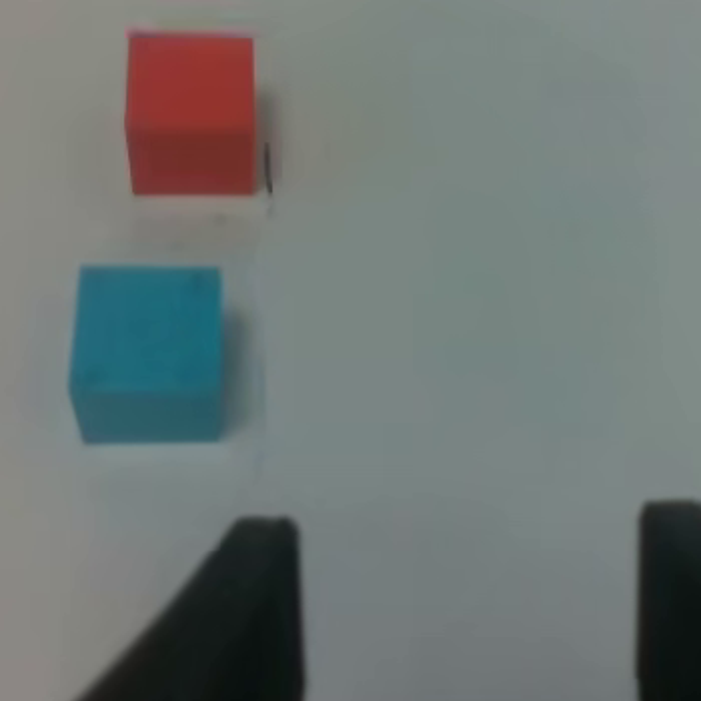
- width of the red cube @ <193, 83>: 3.9 cm.
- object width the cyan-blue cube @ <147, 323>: 4.0 cm.
